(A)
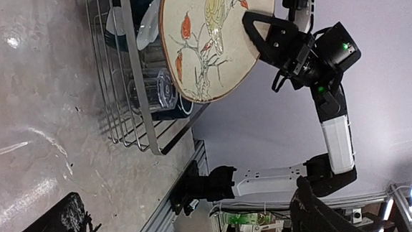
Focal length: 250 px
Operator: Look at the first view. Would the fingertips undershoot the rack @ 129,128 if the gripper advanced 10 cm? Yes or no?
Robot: Yes
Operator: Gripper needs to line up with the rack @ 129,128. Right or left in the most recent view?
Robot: Left
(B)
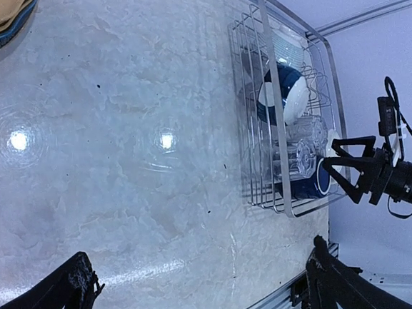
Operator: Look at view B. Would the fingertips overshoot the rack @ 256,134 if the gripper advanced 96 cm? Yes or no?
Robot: Yes
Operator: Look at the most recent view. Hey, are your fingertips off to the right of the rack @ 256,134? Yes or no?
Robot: No
